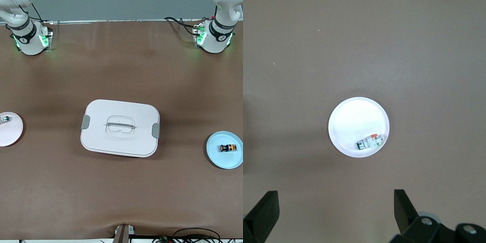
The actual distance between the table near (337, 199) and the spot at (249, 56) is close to 0.52 m.
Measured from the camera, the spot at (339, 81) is 0.59 m away.
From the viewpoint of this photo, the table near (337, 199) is 0.63 m away.
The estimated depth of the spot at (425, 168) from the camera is 0.64 m.
